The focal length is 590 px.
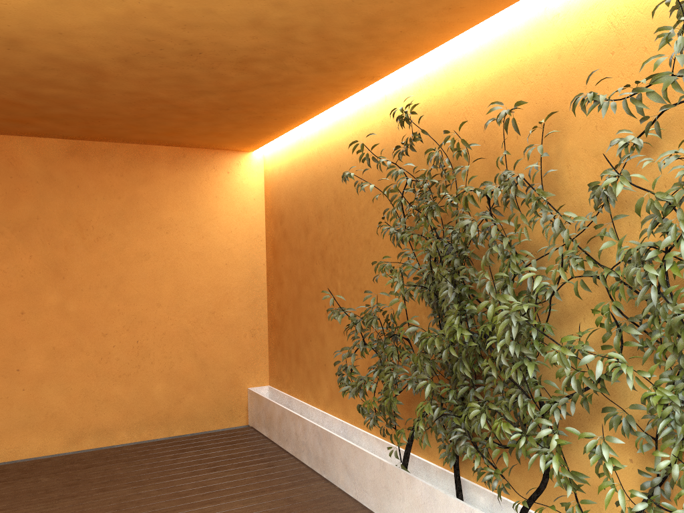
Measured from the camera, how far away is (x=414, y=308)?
4.03m

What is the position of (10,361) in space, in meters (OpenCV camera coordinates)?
(-3.05, 0.97, 5.45)

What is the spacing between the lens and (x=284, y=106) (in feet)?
15.6

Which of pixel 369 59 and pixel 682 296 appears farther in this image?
pixel 369 59

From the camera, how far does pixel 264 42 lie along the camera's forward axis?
3.40 metres

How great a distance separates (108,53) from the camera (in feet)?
11.5

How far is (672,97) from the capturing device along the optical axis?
2.38m

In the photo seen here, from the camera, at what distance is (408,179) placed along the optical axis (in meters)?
3.71

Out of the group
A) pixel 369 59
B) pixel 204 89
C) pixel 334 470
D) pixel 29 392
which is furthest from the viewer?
pixel 29 392

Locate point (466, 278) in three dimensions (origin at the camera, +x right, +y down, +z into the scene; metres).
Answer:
(0.61, 0.11, 2.88)

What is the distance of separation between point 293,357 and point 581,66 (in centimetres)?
404

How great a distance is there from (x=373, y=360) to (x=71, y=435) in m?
3.19

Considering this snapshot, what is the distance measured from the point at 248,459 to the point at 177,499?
0.97m

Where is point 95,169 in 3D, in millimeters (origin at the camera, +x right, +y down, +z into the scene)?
(-2428, -858, 5827)

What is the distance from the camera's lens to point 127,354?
592 cm

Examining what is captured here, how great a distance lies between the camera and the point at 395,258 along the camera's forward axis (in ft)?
13.9

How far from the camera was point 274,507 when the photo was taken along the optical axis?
4177mm

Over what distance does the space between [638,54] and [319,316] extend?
11.5 ft

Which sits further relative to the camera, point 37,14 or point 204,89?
point 204,89

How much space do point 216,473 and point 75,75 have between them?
3244mm

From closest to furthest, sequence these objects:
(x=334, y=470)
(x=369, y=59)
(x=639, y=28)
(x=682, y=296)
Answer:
(x=682, y=296) → (x=639, y=28) → (x=369, y=59) → (x=334, y=470)

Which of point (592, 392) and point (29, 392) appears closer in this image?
point (592, 392)

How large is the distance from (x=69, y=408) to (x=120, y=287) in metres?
1.24
